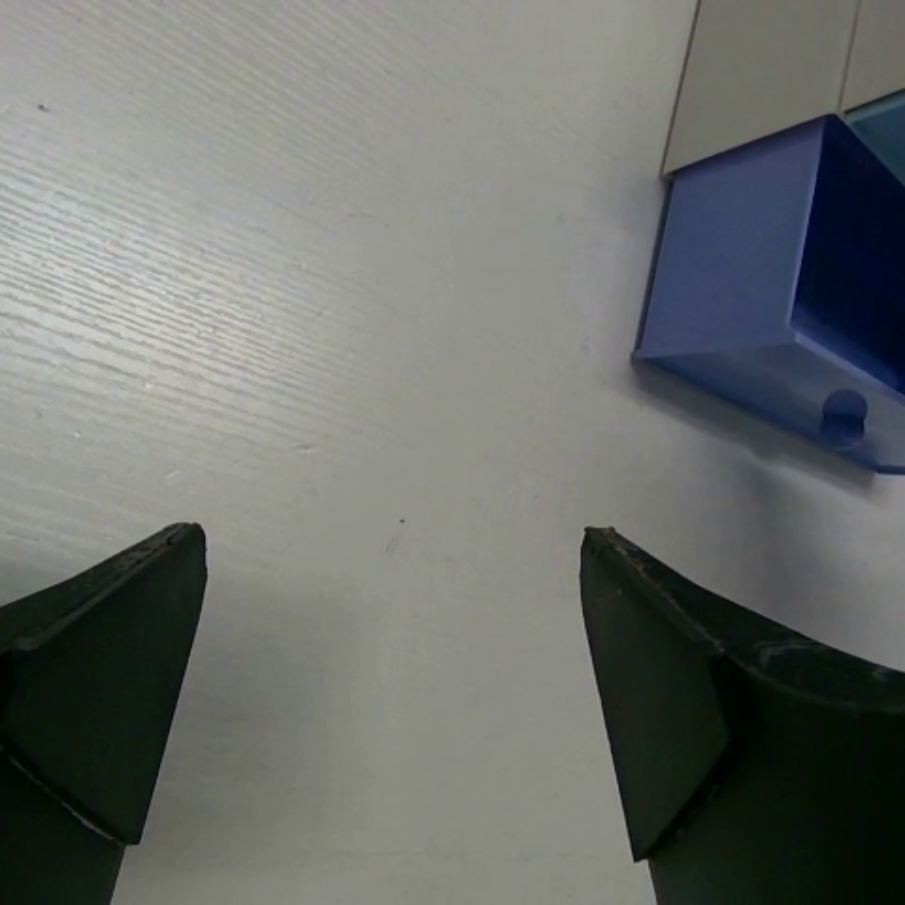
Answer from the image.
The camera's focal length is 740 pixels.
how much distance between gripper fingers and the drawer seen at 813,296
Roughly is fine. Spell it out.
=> Thirty-five centimetres
